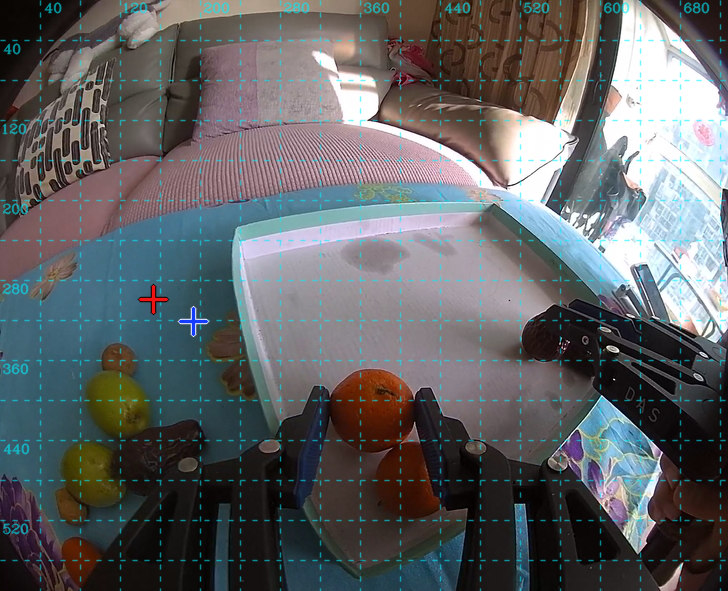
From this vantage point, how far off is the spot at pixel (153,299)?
172 mm.
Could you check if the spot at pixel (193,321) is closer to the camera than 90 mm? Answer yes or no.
No.
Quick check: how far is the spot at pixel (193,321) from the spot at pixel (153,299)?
50 mm.
